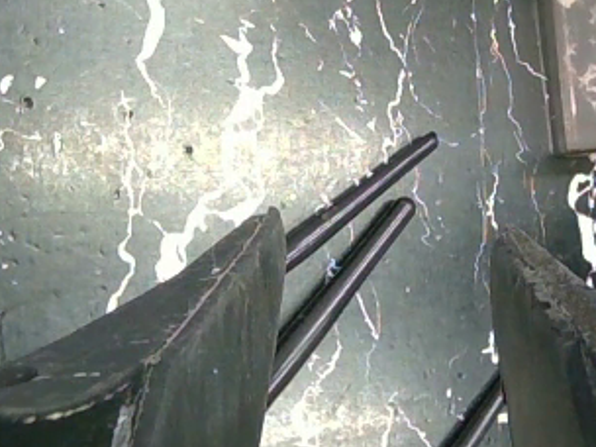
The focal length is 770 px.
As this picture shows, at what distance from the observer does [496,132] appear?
379mm

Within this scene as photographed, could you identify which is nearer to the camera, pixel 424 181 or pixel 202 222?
pixel 202 222

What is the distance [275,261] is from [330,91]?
8.43 inches

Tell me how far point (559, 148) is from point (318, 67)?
5.55 inches

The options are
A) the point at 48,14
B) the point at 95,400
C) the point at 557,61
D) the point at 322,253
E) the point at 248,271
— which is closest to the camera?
the point at 95,400

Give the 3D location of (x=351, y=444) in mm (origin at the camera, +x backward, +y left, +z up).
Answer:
(-345, -24, -95)

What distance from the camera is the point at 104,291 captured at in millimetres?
311

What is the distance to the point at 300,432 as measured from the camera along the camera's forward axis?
33.7 cm

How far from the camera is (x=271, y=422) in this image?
13.11 inches

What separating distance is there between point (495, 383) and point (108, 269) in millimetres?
188

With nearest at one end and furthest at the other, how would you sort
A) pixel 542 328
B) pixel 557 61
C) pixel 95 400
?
pixel 95 400, pixel 542 328, pixel 557 61

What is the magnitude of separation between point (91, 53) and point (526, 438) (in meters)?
0.254

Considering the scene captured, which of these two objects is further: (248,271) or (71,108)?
(71,108)

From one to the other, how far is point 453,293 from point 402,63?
0.112m

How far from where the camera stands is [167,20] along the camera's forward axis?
0.323m

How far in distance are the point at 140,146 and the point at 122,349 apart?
0.782 ft

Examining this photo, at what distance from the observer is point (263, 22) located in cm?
33.7

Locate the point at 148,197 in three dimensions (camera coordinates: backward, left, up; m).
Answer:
(-0.318, 0.059, 0.011)

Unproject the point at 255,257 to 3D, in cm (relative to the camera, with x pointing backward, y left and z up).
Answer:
(-12.4, 0.6, -0.5)

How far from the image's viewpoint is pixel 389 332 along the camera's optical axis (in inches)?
13.91

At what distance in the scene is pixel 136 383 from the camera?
75mm

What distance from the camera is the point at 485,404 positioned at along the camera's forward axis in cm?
36.7

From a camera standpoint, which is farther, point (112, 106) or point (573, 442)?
point (112, 106)
